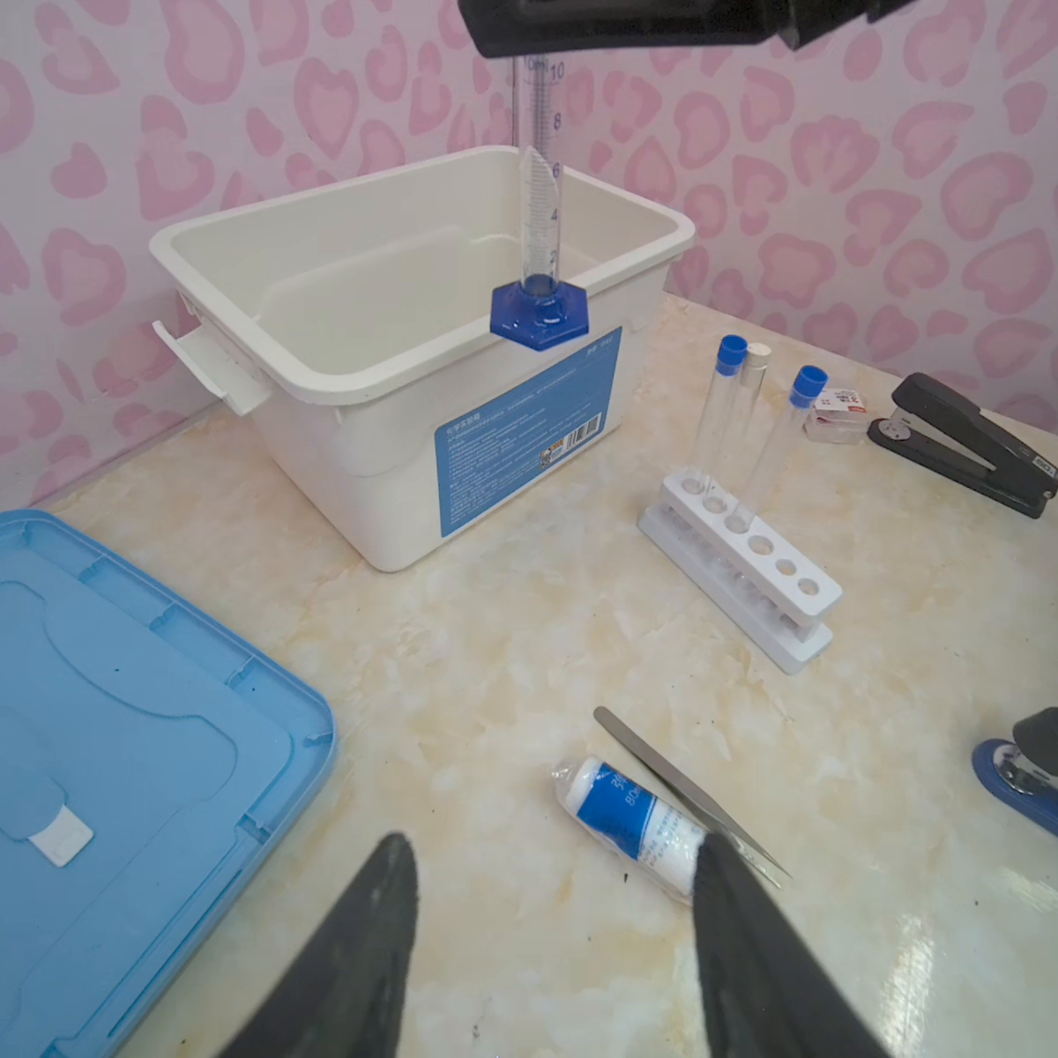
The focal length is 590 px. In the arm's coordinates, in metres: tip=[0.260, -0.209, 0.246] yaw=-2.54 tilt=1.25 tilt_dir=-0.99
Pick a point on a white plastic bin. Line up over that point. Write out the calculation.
White plastic bin: pixel (356, 486)
Going straight down, the gripper lands at: (522, 1054)
Gap right in the image: about -0.106 m
Gap up in the image: about 0.243 m
Image right, in the arm's axes = (cos(yaw), sin(yaw)) = (cos(-2.54), sin(-2.54)) = (-0.824, -0.566)
Image up, in the arm's axes = (-sin(yaw), cos(yaw)) = (0.566, -0.824)
Move = gap right * image right + gap up * image up = -0.106 * (-0.824, -0.566) + 0.243 * (0.566, -0.824) = (0.225, -0.140) m
Target = tip + move = (0.260, -0.209) + (0.225, -0.140) = (0.485, -0.349) m
Length of the move = sqrt(0.225^2 + (-0.140)^2) = 0.265 m
Lined up to begin with (within 0.02 m)? 0.265 >= 0.02, so no
